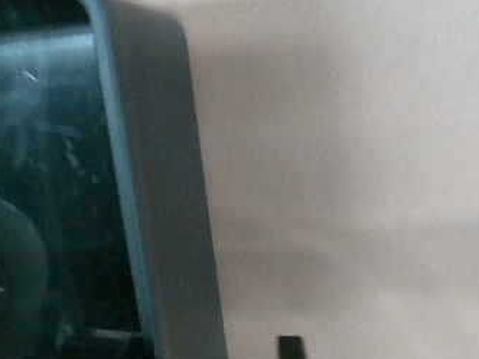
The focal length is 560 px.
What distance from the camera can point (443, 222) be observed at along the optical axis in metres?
0.229

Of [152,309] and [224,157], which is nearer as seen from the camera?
[152,309]

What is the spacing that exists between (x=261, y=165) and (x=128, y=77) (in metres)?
0.120

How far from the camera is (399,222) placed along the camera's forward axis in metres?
0.232

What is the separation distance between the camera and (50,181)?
236 millimetres

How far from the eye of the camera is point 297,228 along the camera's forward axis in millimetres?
241

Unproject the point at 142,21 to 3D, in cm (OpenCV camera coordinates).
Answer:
(-2.5, -4.1, 14.5)

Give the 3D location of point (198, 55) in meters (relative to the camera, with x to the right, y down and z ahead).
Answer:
(-0.017, -0.051, 0.226)

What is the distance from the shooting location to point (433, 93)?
0.706 ft

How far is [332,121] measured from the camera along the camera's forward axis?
225mm

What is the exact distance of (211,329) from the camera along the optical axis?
213 mm

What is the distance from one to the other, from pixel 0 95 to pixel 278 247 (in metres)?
0.132

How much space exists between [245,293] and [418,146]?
99mm

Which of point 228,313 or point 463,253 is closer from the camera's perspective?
point 463,253

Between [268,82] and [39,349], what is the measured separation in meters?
0.159

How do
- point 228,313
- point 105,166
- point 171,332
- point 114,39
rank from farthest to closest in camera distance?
point 228,313 → point 105,166 → point 171,332 → point 114,39

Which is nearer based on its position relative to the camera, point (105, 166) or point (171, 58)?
point (171, 58)

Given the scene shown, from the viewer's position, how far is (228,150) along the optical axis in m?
0.236

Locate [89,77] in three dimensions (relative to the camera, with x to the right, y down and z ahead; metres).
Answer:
(-0.060, -0.041, 0.221)

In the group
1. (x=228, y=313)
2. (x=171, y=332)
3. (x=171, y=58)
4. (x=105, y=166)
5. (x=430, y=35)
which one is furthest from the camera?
(x=228, y=313)

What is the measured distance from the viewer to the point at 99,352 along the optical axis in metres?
0.252

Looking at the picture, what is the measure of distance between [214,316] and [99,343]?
62 mm

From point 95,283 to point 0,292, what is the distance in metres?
0.047
